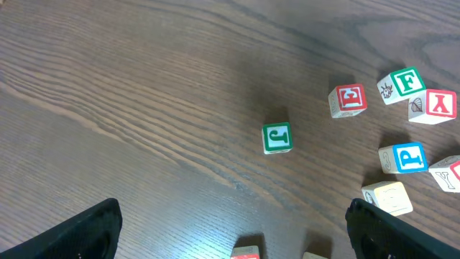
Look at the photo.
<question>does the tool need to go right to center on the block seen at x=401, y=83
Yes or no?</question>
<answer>Yes.</answer>
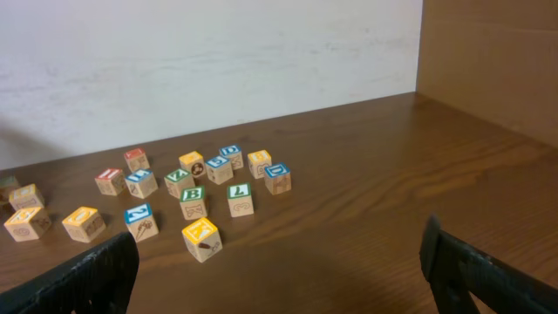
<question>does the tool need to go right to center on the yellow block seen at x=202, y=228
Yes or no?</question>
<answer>No.</answer>
